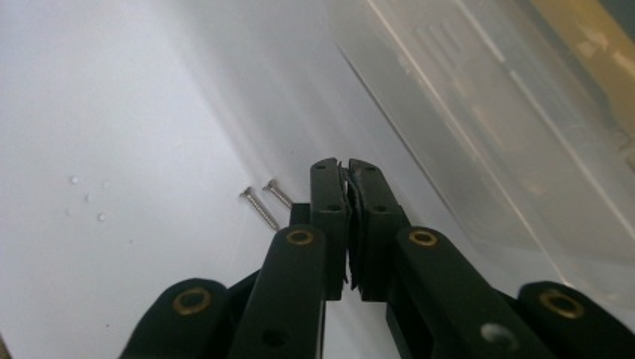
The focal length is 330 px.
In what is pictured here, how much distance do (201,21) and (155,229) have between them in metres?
0.105

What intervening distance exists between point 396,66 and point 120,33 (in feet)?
0.455

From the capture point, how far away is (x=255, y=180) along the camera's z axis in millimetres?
152

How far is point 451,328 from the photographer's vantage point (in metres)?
0.049

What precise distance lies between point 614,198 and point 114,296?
237mm

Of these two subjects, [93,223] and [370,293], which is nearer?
[370,293]

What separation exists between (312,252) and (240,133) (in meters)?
0.102

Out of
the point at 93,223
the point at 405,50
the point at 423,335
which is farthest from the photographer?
the point at 405,50

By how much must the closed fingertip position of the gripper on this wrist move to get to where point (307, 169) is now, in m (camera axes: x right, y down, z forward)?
(-0.013, -0.011, 0.041)

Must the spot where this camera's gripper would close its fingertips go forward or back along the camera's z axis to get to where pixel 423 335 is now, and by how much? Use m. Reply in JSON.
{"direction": "back", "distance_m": 0.051}

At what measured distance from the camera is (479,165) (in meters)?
0.157

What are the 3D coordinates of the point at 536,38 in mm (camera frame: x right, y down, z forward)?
(115, -74, 169)

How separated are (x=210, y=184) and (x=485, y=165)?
0.432 ft

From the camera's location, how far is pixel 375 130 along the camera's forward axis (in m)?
0.158

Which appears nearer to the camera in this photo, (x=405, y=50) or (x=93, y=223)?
(x=93, y=223)

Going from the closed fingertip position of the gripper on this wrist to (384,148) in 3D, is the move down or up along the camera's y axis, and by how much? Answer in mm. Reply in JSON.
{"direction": "up", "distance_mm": 21}

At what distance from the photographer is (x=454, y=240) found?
0.151 meters

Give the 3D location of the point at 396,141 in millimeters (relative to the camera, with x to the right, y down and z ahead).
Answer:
(38, -18, 158)

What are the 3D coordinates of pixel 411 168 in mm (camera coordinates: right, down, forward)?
(45, -5, 156)

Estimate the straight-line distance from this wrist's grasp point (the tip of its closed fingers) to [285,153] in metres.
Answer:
0.052

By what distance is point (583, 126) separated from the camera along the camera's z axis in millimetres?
162

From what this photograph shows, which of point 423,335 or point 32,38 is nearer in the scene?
point 423,335

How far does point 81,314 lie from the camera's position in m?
0.139

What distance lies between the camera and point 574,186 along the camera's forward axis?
157mm

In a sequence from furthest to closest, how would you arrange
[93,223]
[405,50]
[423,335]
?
[405,50], [93,223], [423,335]

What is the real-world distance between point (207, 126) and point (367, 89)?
8.0cm

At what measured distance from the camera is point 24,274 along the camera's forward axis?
0.141m
